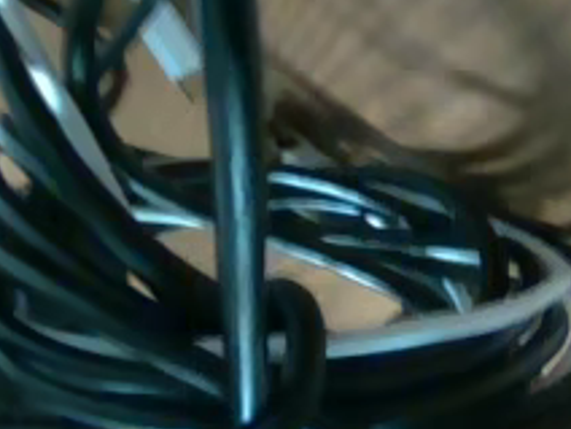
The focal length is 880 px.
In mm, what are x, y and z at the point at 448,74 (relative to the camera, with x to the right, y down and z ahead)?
(29, -25, 155)

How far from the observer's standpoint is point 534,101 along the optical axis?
0.145m

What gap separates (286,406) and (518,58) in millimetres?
67

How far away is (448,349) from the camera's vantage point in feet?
0.457

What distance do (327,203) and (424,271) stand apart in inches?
1.00

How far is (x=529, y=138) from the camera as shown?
0.155m

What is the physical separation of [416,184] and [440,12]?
0.155ft

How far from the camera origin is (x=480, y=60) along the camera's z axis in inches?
5.75

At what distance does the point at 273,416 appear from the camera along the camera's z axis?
0.366ft

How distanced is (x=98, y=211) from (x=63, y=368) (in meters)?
0.026

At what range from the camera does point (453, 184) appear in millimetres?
185

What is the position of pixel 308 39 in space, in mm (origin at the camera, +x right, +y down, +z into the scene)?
(5, -36, 179)

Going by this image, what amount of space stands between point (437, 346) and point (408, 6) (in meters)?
0.057

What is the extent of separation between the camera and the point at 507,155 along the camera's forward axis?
16.4cm

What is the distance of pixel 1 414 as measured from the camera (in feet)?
0.542

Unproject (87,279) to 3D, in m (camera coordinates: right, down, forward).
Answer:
(-0.031, 0.010, 0.140)

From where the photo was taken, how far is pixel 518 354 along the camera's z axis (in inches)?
5.67

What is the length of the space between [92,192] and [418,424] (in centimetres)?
6.2
